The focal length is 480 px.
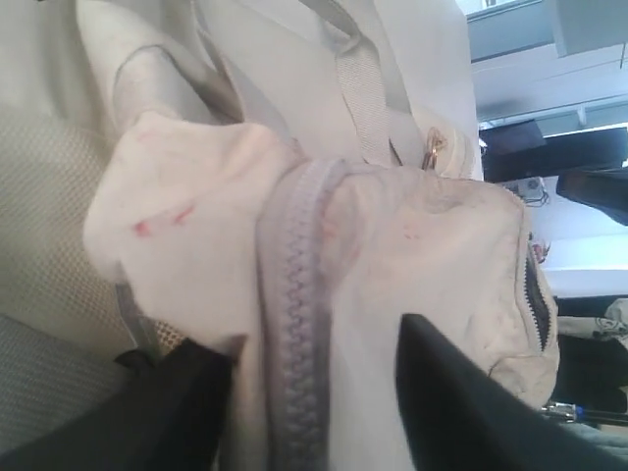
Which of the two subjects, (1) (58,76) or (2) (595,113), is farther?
(2) (595,113)

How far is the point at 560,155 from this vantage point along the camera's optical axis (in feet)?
10.501

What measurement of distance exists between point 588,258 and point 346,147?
368.0 cm

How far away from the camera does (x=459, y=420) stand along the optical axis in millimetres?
80

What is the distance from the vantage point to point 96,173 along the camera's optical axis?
0.165 meters

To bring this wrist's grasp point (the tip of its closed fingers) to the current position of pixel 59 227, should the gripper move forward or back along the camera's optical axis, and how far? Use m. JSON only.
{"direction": "forward", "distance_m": 0.036}

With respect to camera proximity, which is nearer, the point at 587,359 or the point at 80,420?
the point at 80,420

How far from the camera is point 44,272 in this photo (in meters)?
0.151

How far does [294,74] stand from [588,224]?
3.841 m

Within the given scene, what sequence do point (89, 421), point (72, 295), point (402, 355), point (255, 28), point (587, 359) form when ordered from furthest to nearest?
point (587, 359) → point (255, 28) → point (72, 295) → point (402, 355) → point (89, 421)

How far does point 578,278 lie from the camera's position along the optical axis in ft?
11.126

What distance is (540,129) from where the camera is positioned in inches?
123.20

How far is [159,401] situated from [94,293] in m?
0.093

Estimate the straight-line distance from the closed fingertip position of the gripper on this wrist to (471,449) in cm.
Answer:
5.1

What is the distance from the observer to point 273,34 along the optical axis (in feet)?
0.997

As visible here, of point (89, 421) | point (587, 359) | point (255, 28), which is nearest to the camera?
point (89, 421)

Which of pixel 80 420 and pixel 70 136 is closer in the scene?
pixel 80 420

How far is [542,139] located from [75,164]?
3435 mm

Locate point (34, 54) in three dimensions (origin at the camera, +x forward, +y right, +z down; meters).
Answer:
(0.159, -0.091, -0.052)

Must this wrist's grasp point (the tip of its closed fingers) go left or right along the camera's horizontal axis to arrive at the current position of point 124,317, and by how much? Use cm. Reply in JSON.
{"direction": "left", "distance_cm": 6.4}

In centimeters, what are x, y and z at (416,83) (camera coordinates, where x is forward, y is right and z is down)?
(58.9, 12.6, -15.8)

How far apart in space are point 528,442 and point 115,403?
6.1cm

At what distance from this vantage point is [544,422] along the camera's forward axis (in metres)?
0.075

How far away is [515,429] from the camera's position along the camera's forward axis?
7.2 cm

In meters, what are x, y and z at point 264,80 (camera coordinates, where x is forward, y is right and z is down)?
(0.278, -0.028, -0.076)

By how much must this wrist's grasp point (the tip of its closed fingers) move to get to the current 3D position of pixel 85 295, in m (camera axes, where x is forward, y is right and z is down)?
(0.036, -0.074, -0.006)
